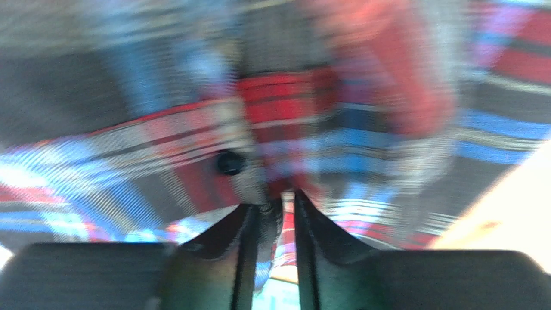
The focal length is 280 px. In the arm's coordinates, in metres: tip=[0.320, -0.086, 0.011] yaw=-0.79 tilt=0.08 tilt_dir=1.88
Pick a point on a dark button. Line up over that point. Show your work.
Dark button: pixel (230, 162)
Spot straight below the gripper: (278, 193)
Gap right in the image ≈ -0.020 m
Gap up in the image ≈ 0.031 m
Image right, in the arm's axes = (cos(yaw), sin(yaw)) = (cos(-0.79), sin(-0.79)) = (0.704, -0.710)
Image up, in the arm's axes = (-sin(yaw), cos(yaw)) = (0.710, 0.704)
Move = gap right · image right + gap up · image up = -0.020 · (0.704, -0.710) + 0.031 · (0.710, 0.704) = (0.008, 0.036) m
Goal = tip + move = (0.320, -0.086) + (0.008, 0.036) = (0.328, -0.050) m
Distance to move = √(0.008² + 0.036²) = 0.037 m
Already lined up (within 0.02 m)? 0.037 ≥ 0.02, so no
